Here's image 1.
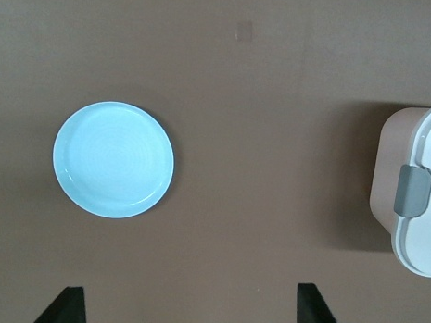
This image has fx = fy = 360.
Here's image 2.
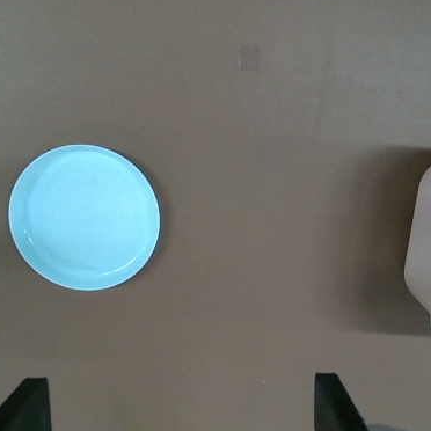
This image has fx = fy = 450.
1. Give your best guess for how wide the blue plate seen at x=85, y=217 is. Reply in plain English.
Roughly 18.8cm.
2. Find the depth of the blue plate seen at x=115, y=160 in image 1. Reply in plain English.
Its depth is about 56.9cm.
